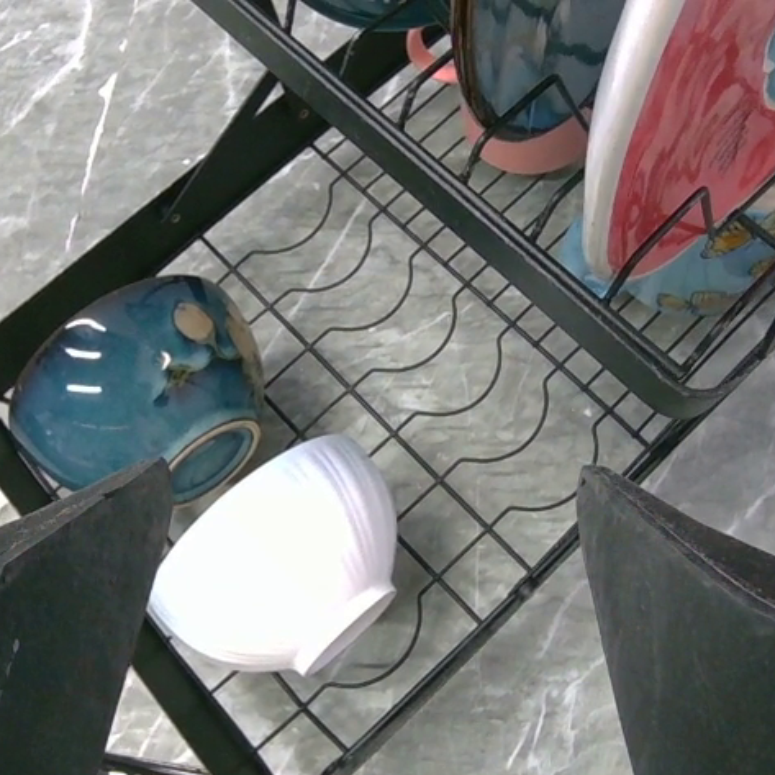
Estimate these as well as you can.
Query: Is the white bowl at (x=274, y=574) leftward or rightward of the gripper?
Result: Left
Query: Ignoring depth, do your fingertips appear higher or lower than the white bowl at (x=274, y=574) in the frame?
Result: Higher
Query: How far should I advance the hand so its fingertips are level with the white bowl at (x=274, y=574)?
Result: About 4.3 centimetres
